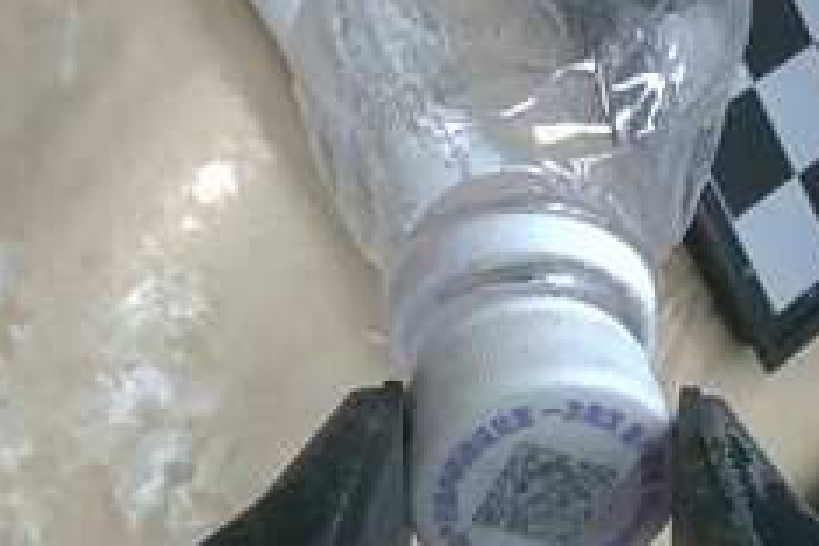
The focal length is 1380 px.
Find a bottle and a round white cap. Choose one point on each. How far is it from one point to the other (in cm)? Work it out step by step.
Bottle: pixel (523, 5), depth ≈ 16.9 cm
Round white cap: pixel (540, 414), depth ≈ 13.6 cm
Gap in the image plane ≈ 4.7 cm
Depth gap = 16.9 − 13.6 = 3.3 cm
Total distance = √(gap in the image plane² + depth gap²) = √(4.7² + 3.3²) = 5.7 cm
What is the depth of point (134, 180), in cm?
37.3
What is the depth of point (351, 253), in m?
0.41
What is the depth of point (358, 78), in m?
0.17
